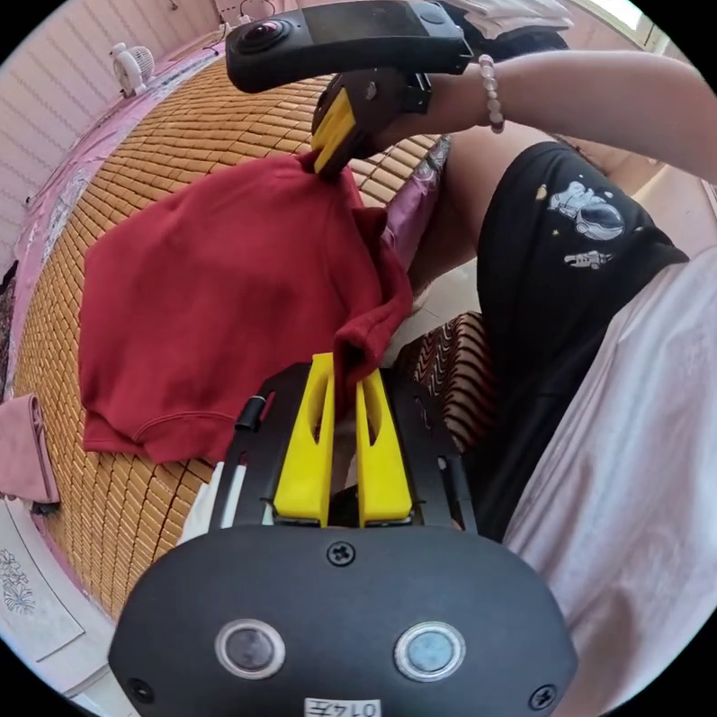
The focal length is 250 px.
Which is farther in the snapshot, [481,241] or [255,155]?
[255,155]

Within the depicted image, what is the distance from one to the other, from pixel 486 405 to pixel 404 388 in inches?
7.14

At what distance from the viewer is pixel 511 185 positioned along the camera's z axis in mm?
178

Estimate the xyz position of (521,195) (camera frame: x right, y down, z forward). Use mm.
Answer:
(147, -144, 171)

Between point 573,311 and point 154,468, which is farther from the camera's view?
point 154,468

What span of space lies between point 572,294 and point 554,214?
0.072 meters

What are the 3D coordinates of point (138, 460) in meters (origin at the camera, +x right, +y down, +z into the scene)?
(-0.295, 0.139, 0.246)

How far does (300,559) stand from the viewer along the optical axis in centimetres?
4.4

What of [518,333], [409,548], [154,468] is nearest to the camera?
[409,548]

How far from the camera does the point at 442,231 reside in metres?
0.428

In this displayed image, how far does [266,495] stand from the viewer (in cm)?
6.1

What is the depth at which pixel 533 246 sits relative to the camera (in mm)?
168

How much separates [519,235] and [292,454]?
234mm

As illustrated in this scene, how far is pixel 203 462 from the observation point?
238 mm

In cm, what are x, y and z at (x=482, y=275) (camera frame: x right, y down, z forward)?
(12.9, -8.5, 23.7)

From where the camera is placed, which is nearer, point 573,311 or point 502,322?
point 573,311

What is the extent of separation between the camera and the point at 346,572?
4.2cm

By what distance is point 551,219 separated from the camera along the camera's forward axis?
0.156 m

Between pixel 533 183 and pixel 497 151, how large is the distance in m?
0.076

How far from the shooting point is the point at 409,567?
0.043 m

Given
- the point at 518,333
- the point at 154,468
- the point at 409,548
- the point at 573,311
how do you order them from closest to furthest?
1. the point at 409,548
2. the point at 573,311
3. the point at 518,333
4. the point at 154,468

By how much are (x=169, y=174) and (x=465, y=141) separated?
46.8 centimetres

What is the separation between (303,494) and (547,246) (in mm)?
232
